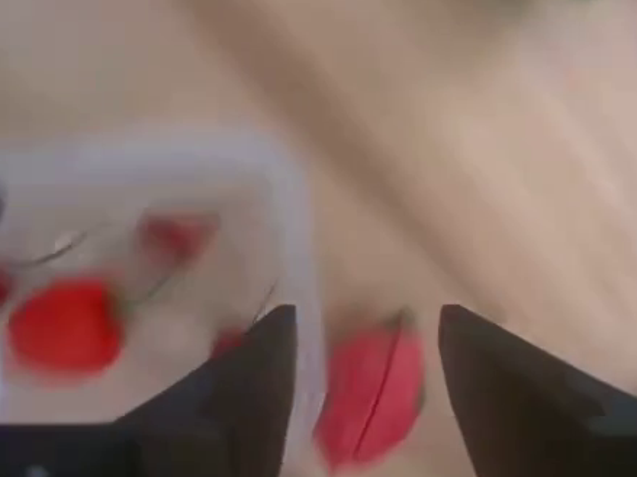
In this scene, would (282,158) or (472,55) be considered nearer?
(282,158)

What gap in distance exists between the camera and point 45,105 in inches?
7.82

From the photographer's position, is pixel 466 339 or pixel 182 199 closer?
pixel 466 339

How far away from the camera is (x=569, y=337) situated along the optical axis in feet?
0.885

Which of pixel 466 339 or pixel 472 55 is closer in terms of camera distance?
pixel 466 339

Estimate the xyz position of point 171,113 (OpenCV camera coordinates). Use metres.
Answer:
(-0.065, -0.056, 0.211)

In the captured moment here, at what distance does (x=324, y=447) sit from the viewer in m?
0.197

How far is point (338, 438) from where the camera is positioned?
19.4 cm

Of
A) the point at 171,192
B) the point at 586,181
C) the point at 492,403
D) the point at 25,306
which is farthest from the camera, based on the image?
the point at 586,181

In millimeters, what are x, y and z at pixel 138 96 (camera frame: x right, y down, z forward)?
(-78, -62, 207)

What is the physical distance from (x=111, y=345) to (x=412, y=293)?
14.3cm

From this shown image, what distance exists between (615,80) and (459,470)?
0.242 m

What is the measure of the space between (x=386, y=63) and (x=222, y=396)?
8.19 inches

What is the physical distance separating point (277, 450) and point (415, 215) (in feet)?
0.573

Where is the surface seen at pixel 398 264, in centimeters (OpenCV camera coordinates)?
(4.1, 1.3, 24.1)

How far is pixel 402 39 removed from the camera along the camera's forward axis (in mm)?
236

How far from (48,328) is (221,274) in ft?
0.236

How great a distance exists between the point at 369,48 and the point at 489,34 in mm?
70

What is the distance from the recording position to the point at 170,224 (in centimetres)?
21.3

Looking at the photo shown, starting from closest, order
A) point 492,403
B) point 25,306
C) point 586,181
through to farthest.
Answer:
point 492,403 < point 25,306 < point 586,181

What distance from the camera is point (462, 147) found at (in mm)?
247

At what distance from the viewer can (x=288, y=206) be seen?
22.6 centimetres

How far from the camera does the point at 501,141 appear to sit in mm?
253
